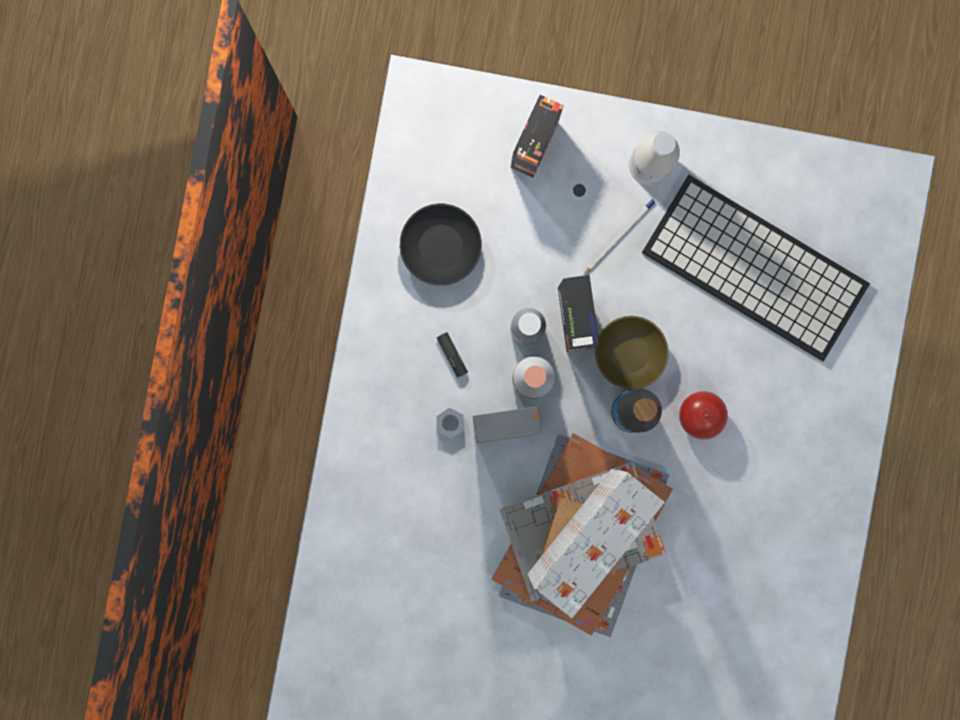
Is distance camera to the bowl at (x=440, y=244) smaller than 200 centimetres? Nope.
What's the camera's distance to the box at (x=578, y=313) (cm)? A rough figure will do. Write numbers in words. Two hundred ninety-five centimetres.
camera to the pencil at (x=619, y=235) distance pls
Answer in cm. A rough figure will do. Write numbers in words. Three hundred thirteen centimetres.
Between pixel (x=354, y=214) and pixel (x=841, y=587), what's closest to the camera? Pixel (x=841, y=587).
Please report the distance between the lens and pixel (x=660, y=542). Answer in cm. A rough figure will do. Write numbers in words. Three hundred eight centimetres.
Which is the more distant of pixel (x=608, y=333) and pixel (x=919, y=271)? Pixel (x=919, y=271).
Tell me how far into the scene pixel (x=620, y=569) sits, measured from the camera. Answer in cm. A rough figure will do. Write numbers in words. Three hundred eight centimetres.
